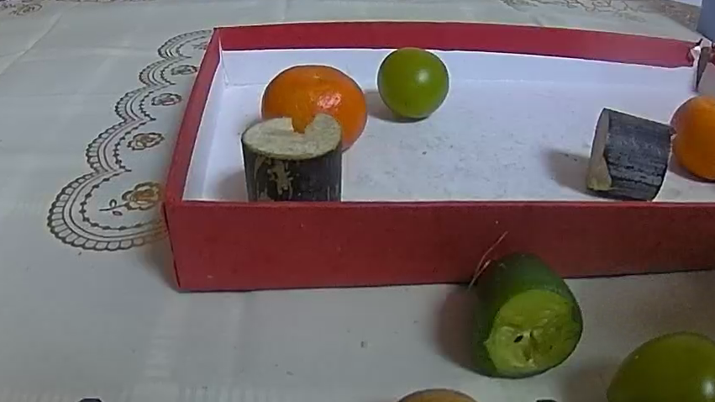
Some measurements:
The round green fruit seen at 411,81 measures 0.034 m across.
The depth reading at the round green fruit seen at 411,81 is 0.277 m.
